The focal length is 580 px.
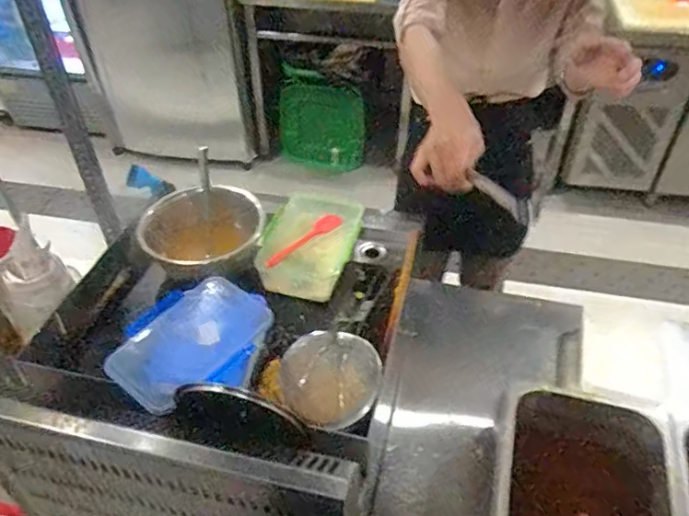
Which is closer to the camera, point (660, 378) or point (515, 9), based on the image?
point (515, 9)

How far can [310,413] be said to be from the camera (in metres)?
0.946

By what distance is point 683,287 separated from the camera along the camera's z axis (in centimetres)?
219.9

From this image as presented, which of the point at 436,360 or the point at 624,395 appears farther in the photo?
the point at 436,360

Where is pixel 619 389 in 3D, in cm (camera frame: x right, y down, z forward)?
(53.4, 25.6, 113.5)

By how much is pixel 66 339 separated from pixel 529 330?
37.59 inches

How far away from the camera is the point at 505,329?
4.354 feet

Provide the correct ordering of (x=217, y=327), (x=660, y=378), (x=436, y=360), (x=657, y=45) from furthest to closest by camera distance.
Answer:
1. (x=657, y=45)
2. (x=436, y=360)
3. (x=660, y=378)
4. (x=217, y=327)

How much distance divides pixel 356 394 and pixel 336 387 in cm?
3.5

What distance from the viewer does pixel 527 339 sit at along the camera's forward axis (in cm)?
130.0

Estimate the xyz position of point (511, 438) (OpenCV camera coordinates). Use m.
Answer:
(0.299, 0.323, 1.040)

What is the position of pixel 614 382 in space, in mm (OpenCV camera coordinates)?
(532, 245, 1149)

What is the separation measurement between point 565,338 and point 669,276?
1.232 metres

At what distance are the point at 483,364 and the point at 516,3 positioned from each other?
75.3cm

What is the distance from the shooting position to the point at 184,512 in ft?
2.631

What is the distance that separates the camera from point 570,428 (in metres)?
1.003

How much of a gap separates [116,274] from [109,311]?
70 millimetres

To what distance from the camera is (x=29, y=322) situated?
3.367 ft

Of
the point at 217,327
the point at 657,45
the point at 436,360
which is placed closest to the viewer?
the point at 217,327

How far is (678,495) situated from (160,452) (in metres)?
0.781

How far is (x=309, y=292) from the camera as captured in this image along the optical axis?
1128mm

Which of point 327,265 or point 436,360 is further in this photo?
point 436,360

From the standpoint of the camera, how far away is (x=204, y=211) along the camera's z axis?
1225mm
